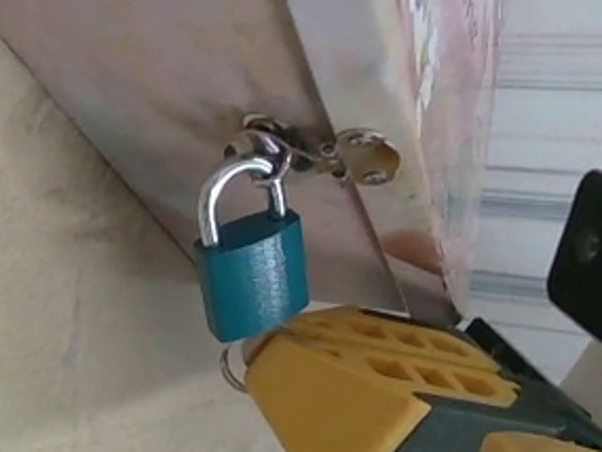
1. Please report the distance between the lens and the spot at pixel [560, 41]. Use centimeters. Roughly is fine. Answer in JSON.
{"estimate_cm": 75}
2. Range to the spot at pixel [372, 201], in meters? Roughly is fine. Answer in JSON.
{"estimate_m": 0.19}
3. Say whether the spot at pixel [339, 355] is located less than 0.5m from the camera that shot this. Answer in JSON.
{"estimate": true}
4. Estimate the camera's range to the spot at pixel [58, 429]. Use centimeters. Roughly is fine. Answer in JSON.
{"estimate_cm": 21}
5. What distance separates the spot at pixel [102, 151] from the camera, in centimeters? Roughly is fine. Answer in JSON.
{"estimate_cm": 21}
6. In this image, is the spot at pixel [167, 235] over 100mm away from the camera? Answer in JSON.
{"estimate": true}
